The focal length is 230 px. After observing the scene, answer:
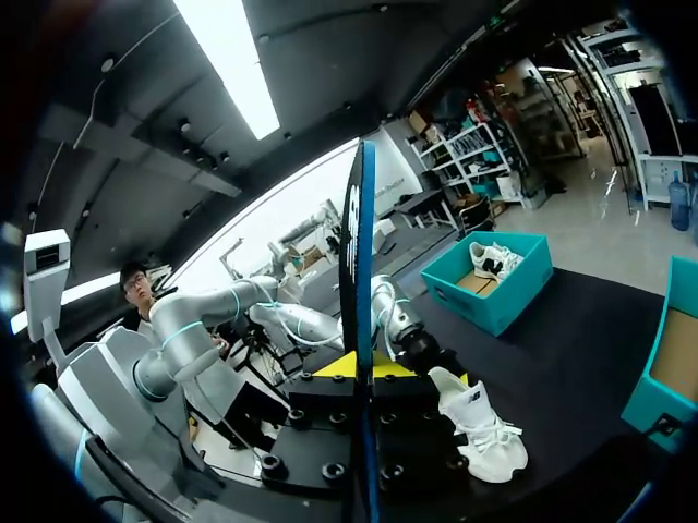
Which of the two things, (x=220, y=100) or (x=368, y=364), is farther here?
(x=220, y=100)

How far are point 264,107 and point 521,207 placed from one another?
3590 mm

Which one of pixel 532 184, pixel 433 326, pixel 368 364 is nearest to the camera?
pixel 368 364

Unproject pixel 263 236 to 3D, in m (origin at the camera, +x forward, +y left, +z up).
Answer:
(4.606, 2.240, 0.677)

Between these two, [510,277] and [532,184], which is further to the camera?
[532,184]

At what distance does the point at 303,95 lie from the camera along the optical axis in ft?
9.830

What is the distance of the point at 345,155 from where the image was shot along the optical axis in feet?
15.400

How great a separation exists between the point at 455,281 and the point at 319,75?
12.305 ft

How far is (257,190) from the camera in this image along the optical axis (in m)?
4.408

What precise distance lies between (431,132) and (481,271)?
173.32 inches

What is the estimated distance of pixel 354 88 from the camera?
11.828ft

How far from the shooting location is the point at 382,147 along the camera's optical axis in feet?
15.565

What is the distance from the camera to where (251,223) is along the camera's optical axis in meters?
4.512

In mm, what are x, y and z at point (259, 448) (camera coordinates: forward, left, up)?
(1034, 708, -1190)

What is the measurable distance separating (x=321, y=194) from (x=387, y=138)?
2046 millimetres

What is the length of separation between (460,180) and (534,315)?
418.7 cm

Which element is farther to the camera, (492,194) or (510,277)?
(492,194)

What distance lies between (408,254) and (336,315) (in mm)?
647

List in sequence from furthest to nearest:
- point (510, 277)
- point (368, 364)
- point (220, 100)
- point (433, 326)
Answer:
point (220, 100)
point (433, 326)
point (510, 277)
point (368, 364)

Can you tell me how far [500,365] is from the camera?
442mm

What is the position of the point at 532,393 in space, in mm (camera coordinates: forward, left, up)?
(320, -338, -256)

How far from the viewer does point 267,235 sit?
15.168 ft

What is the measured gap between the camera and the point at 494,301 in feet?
1.618
